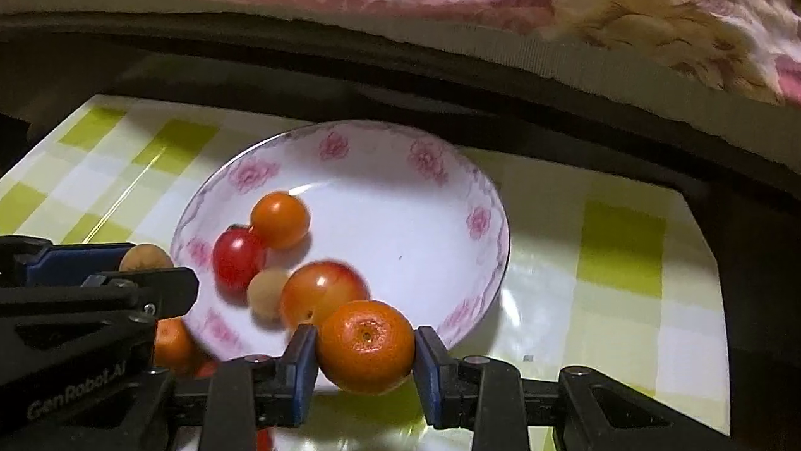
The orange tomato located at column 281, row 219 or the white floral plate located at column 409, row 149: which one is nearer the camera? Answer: the orange tomato
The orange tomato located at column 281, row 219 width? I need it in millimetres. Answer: about 33 millimetres
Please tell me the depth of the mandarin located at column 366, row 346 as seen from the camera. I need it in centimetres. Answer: about 13.3 centimetres
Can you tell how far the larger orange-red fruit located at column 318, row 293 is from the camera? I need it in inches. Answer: about 8.3 inches
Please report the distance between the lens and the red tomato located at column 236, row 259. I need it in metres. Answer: about 0.246 metres
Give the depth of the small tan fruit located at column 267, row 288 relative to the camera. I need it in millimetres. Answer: about 235 millimetres
